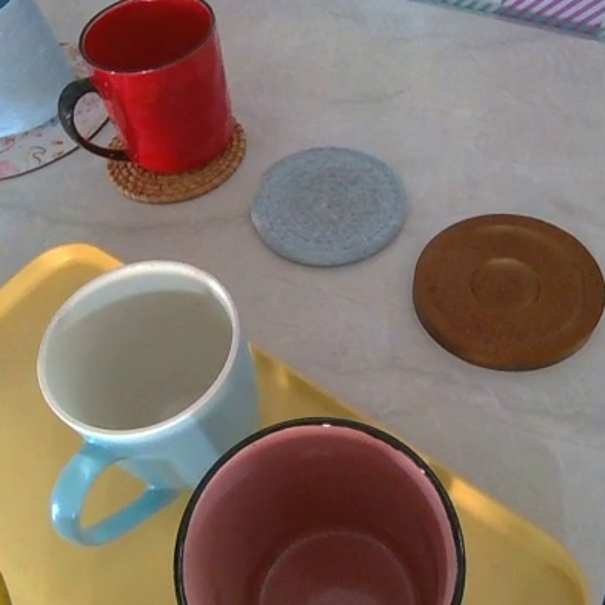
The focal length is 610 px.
**Question:** To centre the woven coaster at (142, 185), which direction would be productive to pan, right or left?
[A] right [B] left
**Answer:** [B] left

**Question:** Would the woven coaster at (142, 185) appear on the left or right if this photo were shown unmirrored?
[A] right [B] left
**Answer:** [B] left

